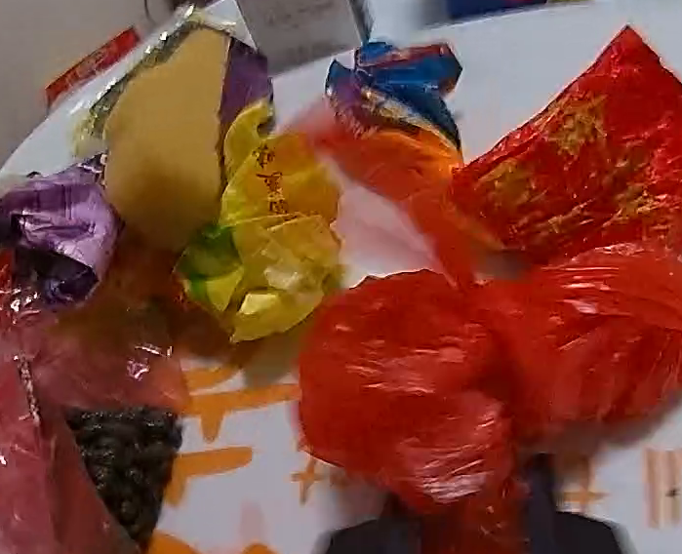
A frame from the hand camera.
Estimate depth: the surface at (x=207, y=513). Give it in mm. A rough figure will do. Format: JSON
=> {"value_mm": 148}
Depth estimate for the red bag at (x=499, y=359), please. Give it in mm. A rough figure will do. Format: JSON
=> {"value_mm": 103}
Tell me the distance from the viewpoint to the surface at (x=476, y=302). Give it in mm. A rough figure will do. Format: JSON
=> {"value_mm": 106}
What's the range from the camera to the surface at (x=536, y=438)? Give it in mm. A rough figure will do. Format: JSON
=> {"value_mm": 104}
